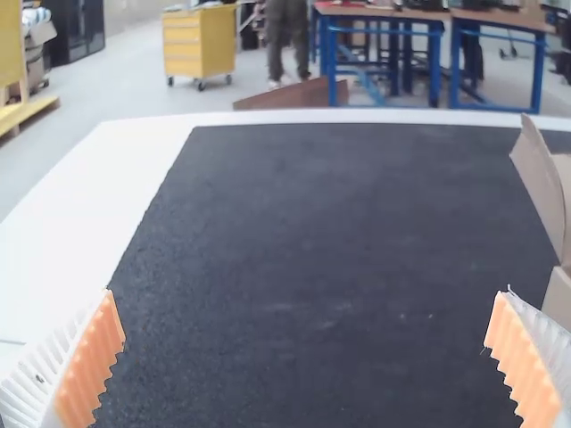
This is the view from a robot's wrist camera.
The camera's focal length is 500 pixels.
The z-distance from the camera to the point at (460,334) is 399mm.
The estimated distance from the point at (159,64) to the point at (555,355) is 6634mm.
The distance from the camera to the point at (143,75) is 5426mm.
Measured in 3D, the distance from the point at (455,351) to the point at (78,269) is 400mm.
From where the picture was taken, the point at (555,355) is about 95mm away.
